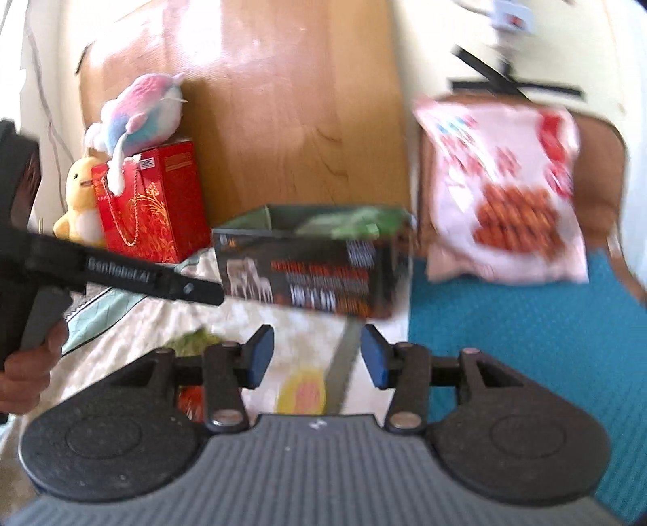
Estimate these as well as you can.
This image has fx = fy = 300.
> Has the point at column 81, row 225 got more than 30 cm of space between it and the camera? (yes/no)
Yes
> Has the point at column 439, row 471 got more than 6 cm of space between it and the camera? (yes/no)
No
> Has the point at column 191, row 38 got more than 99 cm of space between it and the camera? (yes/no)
No
